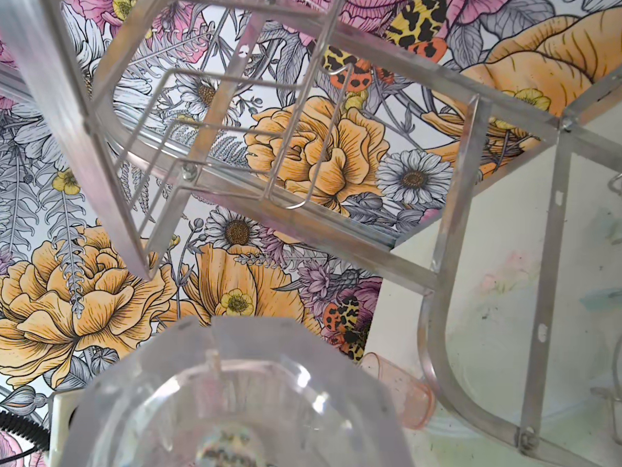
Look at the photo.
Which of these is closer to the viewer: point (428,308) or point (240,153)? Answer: point (428,308)
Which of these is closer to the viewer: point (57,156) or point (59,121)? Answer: point (59,121)
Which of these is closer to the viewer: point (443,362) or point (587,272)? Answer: point (443,362)
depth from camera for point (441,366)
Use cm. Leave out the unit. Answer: 23.4
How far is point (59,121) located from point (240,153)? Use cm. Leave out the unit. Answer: 65.3
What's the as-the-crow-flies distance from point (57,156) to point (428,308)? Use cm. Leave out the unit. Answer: 76.1
